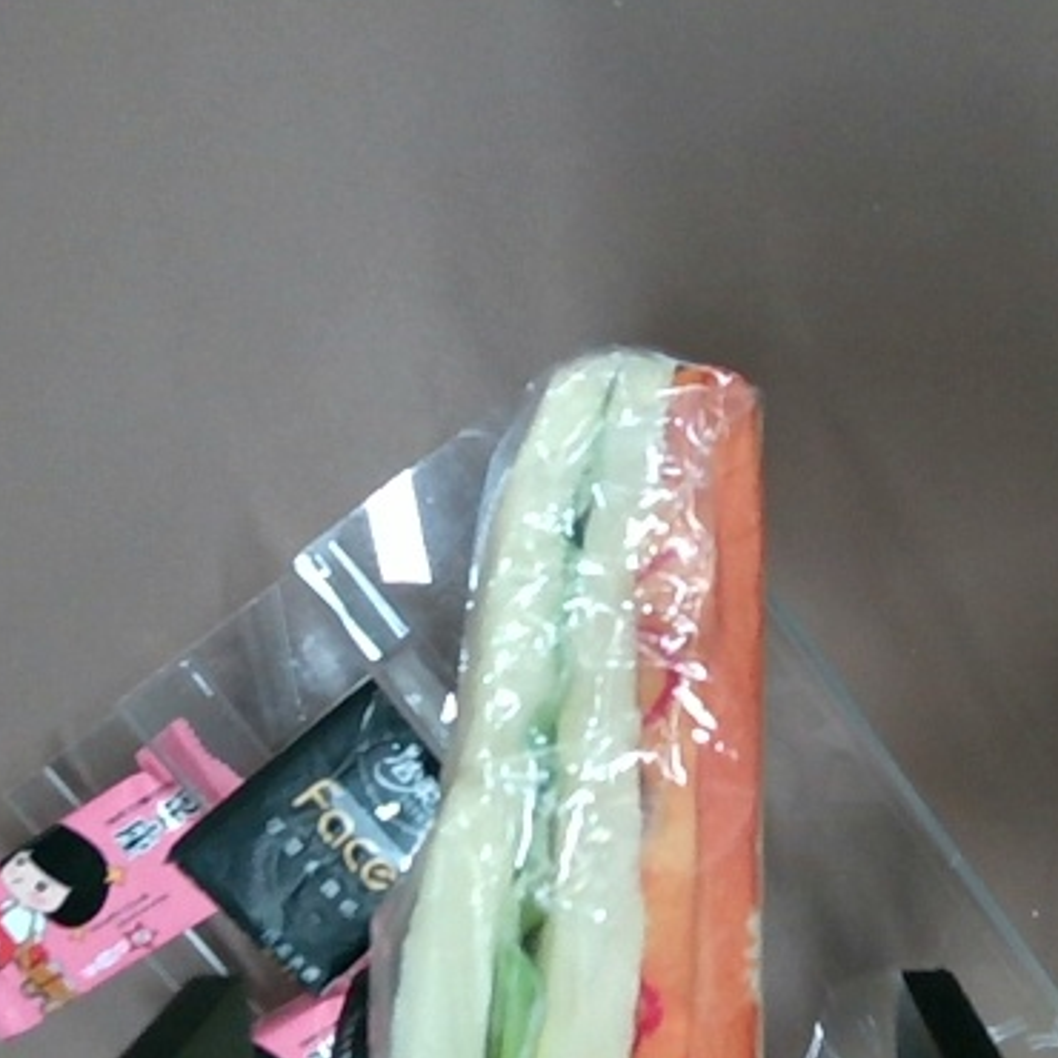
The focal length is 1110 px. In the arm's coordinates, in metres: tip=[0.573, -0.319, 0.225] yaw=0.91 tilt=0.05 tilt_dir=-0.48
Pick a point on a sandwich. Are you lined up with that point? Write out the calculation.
Sandwich: at (581, 807)
Going straight down, the gripper lands at: (583, 983)
Error right in the picture ≈ 0.001 m
Error up in the picture ≈ 0.023 m
Picture right, in the arm's axes = (cos(yaw), sin(yaw)) = (cos(0.91), sin(0.91)) = (0.614, 0.790)
Picture up, in the arm's axes = (-sin(yaw), cos(yaw)) = (-0.790, 0.614)
Move = error right × picture right + error up × picture up = 0.001 × (0.614, 0.790) + 0.023 × (-0.790, 0.614) = (-0.018, 0.015) m
New position = tip + move = (0.573, -0.319) + (-0.018, 0.015) = (0.555, -0.304) m
Distance to move = √((-0.018)² + 0.015²) = 0.023 m
Lined up (within 0.02 m)? 0.023 ≥ 0.02, so no
